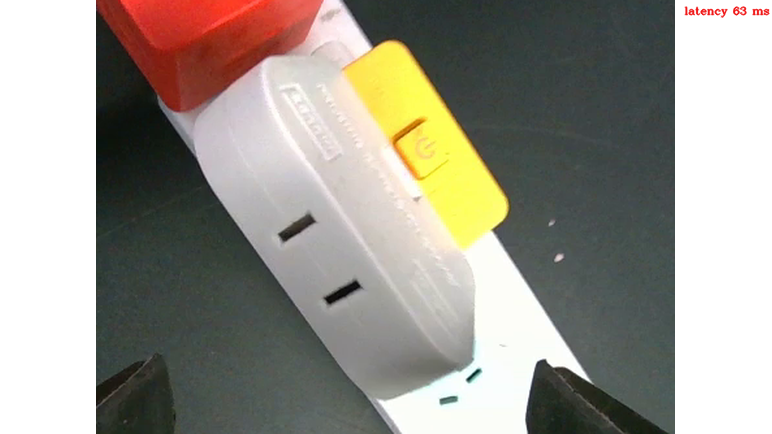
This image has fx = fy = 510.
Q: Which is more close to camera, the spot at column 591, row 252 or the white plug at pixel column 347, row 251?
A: The white plug at pixel column 347, row 251.
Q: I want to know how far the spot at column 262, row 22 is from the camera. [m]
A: 0.138 m.
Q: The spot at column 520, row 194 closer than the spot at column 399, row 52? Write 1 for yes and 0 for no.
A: 0
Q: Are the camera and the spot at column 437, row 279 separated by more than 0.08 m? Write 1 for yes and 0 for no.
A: 1
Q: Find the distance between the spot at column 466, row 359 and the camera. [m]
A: 0.094 m.
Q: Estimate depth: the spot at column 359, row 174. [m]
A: 0.092 m.
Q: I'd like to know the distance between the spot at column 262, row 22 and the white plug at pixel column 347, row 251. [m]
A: 0.086 m.
